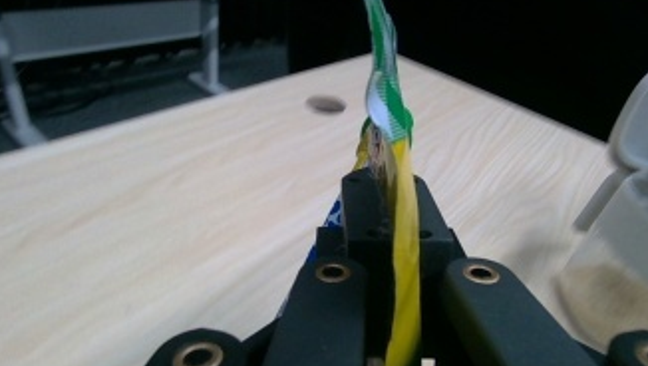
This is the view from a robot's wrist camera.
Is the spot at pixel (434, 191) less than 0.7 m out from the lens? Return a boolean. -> true
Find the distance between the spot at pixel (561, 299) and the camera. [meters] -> around 0.323 m
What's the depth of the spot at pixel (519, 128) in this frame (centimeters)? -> around 55.9 cm
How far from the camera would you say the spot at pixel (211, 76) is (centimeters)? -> around 197.0 cm
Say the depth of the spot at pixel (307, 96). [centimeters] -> around 54.5 cm
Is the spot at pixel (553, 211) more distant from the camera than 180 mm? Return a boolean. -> true
